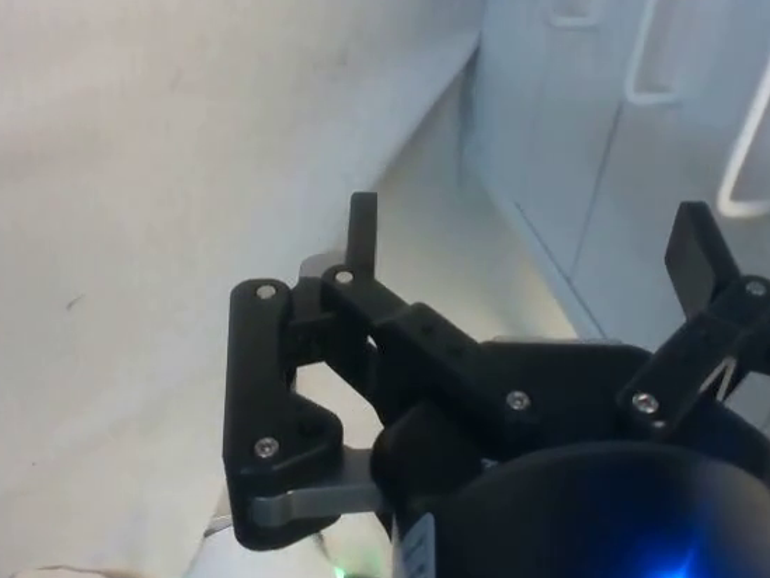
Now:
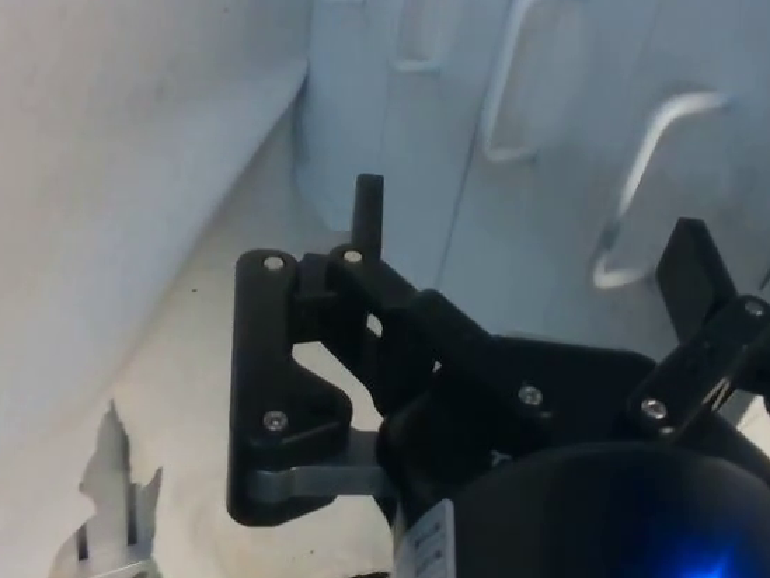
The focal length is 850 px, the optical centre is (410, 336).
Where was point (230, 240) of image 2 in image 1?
[394, 202]
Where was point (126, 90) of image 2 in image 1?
[313, 55]
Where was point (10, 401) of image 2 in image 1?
[198, 336]
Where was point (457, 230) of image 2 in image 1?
[602, 183]
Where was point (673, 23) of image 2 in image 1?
out of view
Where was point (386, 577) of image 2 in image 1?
hidden
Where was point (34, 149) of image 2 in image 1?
[232, 106]
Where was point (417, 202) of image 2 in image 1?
[567, 159]
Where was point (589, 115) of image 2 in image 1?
[728, 55]
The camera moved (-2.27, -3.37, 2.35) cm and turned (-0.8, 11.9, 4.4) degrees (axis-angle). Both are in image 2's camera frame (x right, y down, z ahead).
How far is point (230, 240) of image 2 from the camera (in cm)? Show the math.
Same point in image 1: (394, 202)
Lens distortion: small
Corrected for the turn = (394, 202) rotated by (0.8, -11.9, -4.4) degrees = (203, 195)
Disparity in y = 195 - 240 = -45 px
Pixels from centre = 195 - 336 = -141 px
Depth = (focal length * move down - pixels from centre * move ahead) / disparity = (850 * (-3.37) - (-141) * 2.35) / (-45) = (-2864.5 - (-331.35)) / (-45) = -2533.15 / (-45) = 56.3 cm
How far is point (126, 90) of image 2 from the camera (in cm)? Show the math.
Same point in image 1: (313, 55)
Lens distortion: small
Corrected for the turn = (313, 55) rotated by (0.8, -11.9, -4.4) degrees = (103, 43)
Disparity in y = 43 - 90 = -47 px
Pixels from centre = 43 - 336 = -293 px
Depth = (focal length * move down - pixels from centre * move ahead) / disparity = (850 * (-3.37) - (-293) * 2.35) / (-47) = (-2864.5 - (-688.55)) / (-47) = -2175.95 / (-47) = 46.3 cm
